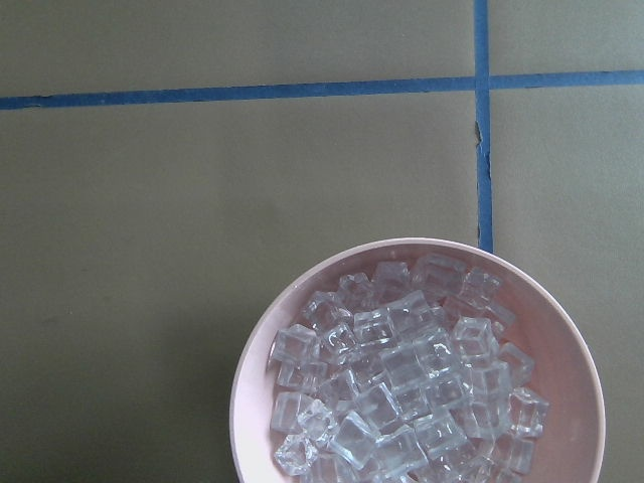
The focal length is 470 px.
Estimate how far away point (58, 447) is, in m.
0.366
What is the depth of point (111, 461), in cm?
36.4
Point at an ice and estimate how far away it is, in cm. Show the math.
Location: (296, 453)
Edge pixels: (282, 444), (310, 465)
Apparent span = sqrt((310 - 282)^2 + (465 - 444)^2) = 35 px
Real span: about 2.2 cm
Distance from the camera = focal length * real span / apparent span = 470 * 2.2 / 35 = 29.5 cm
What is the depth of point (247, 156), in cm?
35.7
